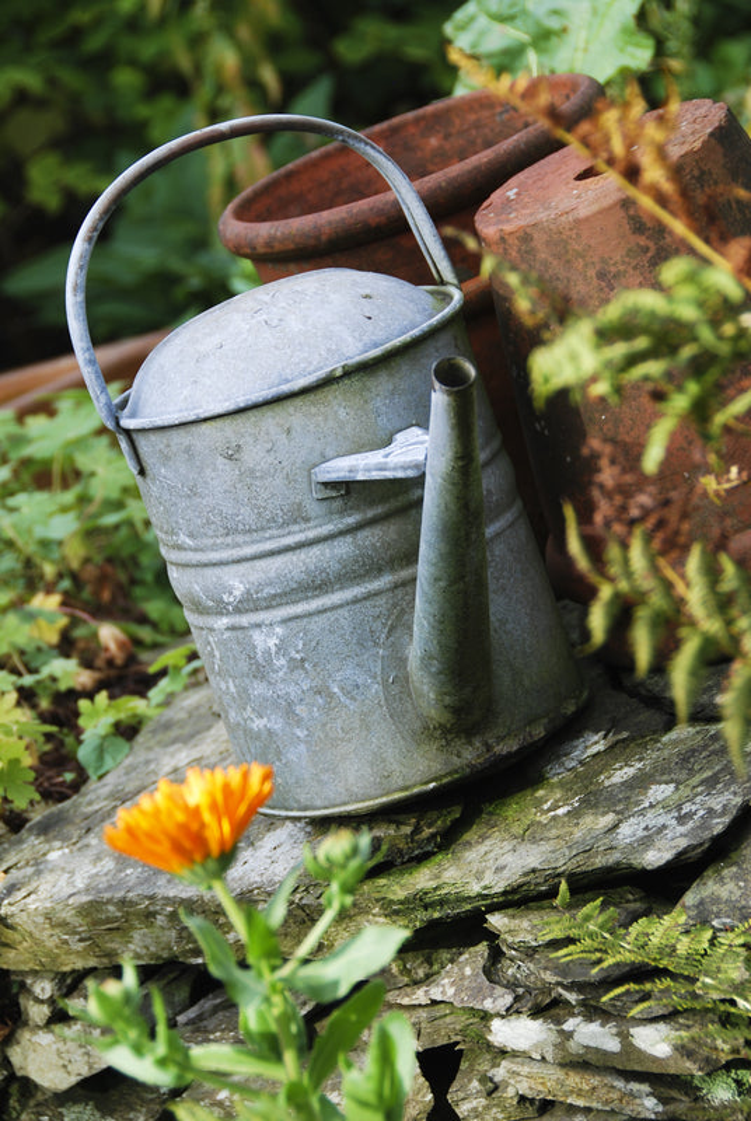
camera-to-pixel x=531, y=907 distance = 85.9 centimeters.
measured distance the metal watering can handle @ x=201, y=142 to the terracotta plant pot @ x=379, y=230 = 13.1 centimeters.
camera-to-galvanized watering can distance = 85.5 centimeters.
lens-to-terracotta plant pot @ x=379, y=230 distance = 99.2 centimeters.
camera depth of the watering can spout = 80.4 centimeters.
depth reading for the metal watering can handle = 90.7 centimeters.
